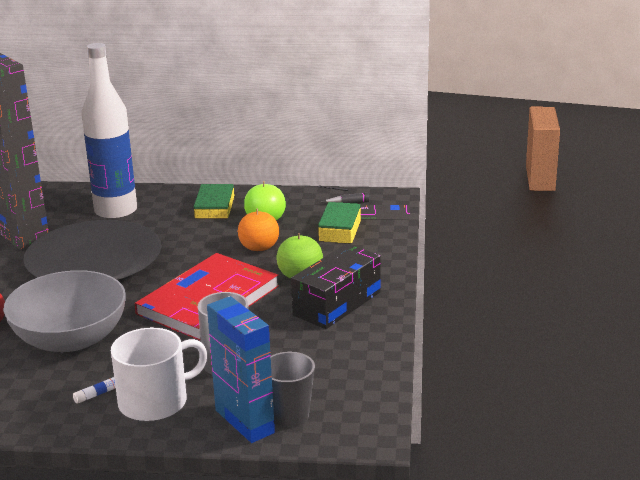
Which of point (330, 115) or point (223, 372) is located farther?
point (330, 115)

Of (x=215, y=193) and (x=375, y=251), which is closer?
(x=375, y=251)

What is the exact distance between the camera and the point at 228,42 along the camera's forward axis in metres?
2.226

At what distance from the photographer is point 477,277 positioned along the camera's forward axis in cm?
330.0

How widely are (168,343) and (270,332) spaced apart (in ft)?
0.626

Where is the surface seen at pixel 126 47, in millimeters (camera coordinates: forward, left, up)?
(2250, 378, 376)

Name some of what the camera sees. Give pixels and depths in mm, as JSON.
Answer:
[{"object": "book", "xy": [201, 282], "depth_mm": 1769}]

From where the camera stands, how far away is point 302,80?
2249 mm

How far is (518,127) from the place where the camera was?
13.988 feet

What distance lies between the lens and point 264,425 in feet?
4.761

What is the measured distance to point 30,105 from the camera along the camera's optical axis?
2.328 meters

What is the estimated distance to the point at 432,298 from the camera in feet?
10.511

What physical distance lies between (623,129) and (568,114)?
0.762 feet

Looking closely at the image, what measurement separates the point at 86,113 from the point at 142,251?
258 millimetres

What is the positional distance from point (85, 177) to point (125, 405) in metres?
0.988

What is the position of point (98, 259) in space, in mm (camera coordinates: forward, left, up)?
(1876, 361, -32)

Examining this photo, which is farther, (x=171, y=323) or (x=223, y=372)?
(x=171, y=323)

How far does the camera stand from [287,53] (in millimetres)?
2225
